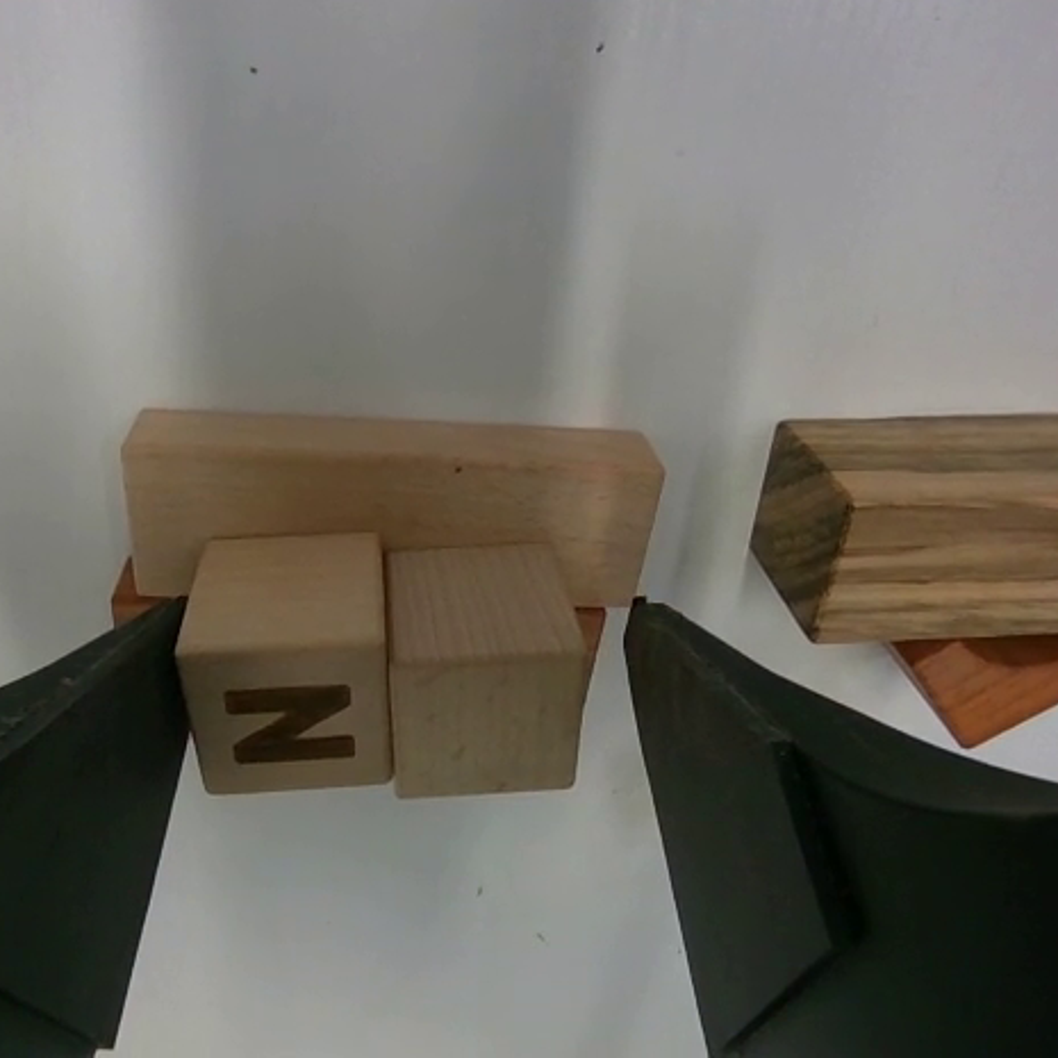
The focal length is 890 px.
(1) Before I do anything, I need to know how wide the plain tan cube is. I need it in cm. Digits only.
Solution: 2.9
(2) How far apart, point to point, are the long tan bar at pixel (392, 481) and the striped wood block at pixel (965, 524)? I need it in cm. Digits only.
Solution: 9.3
